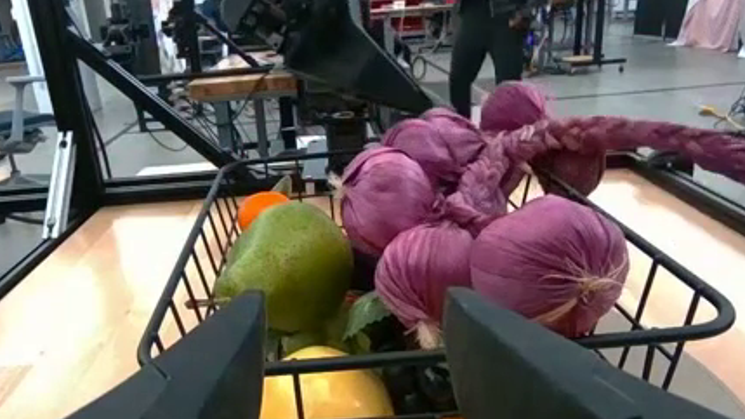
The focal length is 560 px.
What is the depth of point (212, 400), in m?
0.064
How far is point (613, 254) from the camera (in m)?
0.192
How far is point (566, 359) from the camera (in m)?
0.072
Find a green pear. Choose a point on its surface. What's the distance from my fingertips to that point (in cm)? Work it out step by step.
Where the fingertips would meet: pixel (365, 313), depth ~ 10.9 cm
Green pear: pixel (289, 261), depth ~ 30.7 cm
Ahead = object depth - fingertip depth = 30.7 - 10.9 = 19.8 cm
Right of the fingertips ~ -2.3 cm
Down from the fingertips ~ 0.5 cm
Total distance = sqrt(ahead**2 + right**2 + down**2) = sqrt(19.8**2 + (-2.3)**2 + 0.5**2) = 19.9 cm
